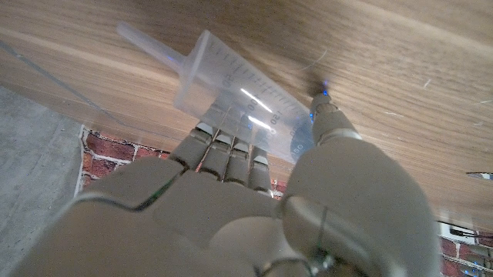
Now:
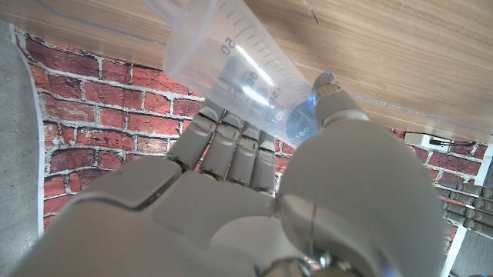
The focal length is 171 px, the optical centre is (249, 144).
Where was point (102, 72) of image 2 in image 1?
[135, 157]
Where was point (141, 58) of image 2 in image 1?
[168, 147]
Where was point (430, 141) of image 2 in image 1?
[451, 231]
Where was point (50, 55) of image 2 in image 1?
[100, 144]
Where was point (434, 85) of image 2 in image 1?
[421, 185]
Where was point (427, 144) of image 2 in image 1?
[449, 234]
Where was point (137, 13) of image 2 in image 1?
[182, 129]
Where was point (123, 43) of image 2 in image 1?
[162, 140]
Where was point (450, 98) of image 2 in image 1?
[442, 195]
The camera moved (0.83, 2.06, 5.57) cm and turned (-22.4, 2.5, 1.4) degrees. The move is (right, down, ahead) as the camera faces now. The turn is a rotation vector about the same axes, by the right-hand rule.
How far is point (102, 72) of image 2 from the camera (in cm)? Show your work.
Same point in image 1: (135, 157)
Lens distortion: small, but non-square pixels can throw off triangulation
Depth: about 56.0 cm
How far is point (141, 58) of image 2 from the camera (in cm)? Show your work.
Same point in image 1: (168, 147)
Lens distortion: small, but non-square pixels can throw off triangulation
Depth: about 46.7 cm
